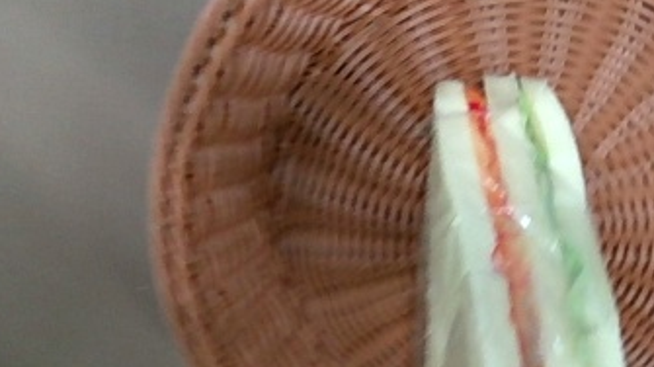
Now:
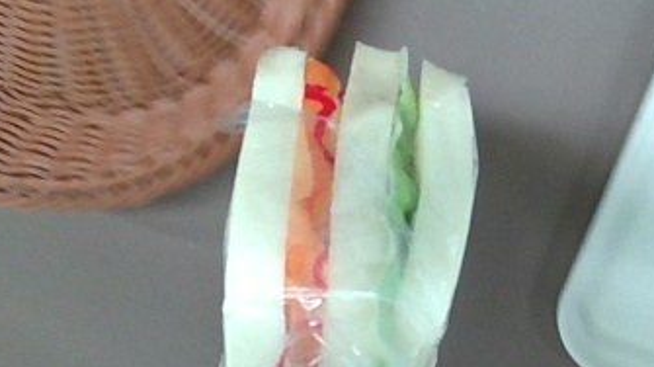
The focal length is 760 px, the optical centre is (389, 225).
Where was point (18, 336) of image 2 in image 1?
out of view
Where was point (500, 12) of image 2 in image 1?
out of view
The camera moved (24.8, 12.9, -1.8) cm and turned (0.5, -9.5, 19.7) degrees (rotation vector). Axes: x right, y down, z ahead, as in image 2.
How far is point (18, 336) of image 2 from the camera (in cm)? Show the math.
Same point in image 1: out of view, so can't triangulate
Depth by eye ≈ 42.6 cm
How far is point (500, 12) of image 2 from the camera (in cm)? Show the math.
Same point in image 1: out of view, so can't triangulate
Depth by eye ≈ 32.4 cm
